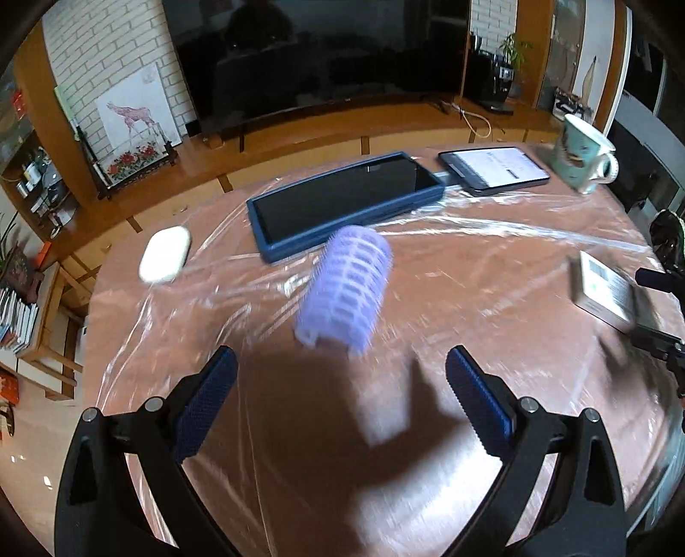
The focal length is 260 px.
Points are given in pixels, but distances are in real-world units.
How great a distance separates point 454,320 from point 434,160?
0.18 metres

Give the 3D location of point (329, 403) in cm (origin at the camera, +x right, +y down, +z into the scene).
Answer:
(-0.6, 6.8, 13.5)

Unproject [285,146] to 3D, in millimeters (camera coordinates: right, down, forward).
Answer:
(-200, -493, 867)

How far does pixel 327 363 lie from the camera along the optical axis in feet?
0.48

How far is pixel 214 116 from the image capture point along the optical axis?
2.630ft

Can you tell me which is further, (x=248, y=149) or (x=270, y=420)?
(x=248, y=149)

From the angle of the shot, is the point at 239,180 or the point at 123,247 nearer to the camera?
the point at 123,247

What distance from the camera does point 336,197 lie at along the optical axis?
198 mm

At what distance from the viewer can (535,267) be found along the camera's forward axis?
171 mm

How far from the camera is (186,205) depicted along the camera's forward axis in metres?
0.91

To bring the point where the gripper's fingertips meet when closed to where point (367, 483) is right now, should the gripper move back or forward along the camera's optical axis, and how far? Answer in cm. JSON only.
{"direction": "back", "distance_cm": 2.2}

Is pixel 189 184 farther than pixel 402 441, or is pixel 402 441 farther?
pixel 189 184

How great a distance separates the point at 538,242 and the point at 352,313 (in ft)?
0.61

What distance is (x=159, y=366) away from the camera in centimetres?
14.8

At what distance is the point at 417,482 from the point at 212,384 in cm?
11.5

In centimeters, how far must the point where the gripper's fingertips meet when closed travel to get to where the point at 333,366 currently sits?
2.2

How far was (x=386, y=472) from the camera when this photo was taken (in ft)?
0.37

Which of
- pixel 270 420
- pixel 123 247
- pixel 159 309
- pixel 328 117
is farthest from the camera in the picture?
pixel 328 117

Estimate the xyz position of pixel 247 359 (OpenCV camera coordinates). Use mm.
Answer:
(-57, 49, 151)

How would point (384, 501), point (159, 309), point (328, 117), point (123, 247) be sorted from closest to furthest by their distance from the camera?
point (384, 501), point (159, 309), point (123, 247), point (328, 117)

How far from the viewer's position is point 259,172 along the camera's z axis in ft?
3.02

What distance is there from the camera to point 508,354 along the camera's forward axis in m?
0.14

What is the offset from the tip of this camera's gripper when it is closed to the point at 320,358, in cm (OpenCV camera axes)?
(-1.1, 1.1, 1.9)

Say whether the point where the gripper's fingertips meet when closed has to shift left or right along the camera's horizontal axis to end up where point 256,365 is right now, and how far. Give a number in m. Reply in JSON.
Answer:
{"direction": "left", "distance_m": 0.050}

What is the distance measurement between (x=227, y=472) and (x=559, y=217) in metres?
0.35

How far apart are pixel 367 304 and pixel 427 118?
1.16 meters

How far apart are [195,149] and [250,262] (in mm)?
1141
